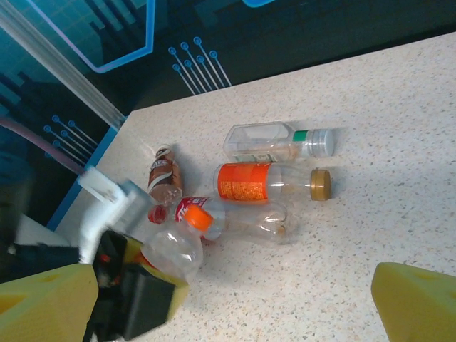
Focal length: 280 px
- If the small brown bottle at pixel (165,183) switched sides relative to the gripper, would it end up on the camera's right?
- yes
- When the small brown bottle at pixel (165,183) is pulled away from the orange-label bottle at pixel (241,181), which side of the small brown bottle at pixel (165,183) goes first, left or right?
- left
